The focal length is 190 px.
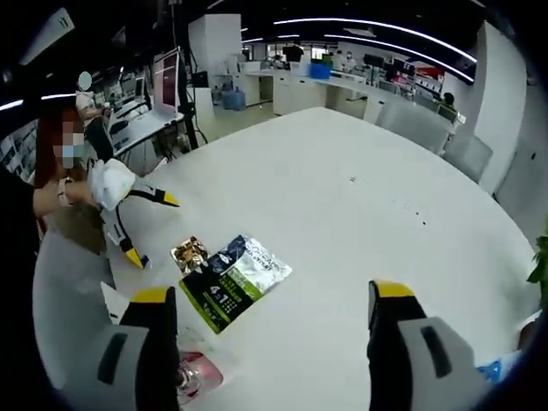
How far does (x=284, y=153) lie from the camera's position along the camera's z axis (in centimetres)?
55.2

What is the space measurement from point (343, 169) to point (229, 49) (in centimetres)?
424.5

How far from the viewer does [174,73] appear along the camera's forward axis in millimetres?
412

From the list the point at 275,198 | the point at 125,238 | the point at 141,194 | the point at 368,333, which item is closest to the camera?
the point at 368,333

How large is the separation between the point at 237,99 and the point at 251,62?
84.0cm

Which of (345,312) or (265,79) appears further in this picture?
(265,79)

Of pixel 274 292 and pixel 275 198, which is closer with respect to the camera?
pixel 274 292

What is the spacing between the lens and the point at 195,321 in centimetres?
22.3

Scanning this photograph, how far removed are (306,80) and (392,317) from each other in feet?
8.89

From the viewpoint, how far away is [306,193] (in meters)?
0.42

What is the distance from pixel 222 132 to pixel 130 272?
2.45 m

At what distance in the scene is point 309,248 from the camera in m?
0.32

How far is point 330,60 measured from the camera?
3785 millimetres

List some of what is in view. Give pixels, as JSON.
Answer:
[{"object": "pink-lidded jar", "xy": [199, 377]}]

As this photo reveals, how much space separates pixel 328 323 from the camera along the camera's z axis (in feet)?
0.73

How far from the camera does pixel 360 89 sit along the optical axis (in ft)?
5.93

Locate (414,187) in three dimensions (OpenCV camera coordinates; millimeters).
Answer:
(419, -53, 439)

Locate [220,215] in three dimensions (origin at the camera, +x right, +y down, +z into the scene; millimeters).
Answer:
(-112, 21, 377)
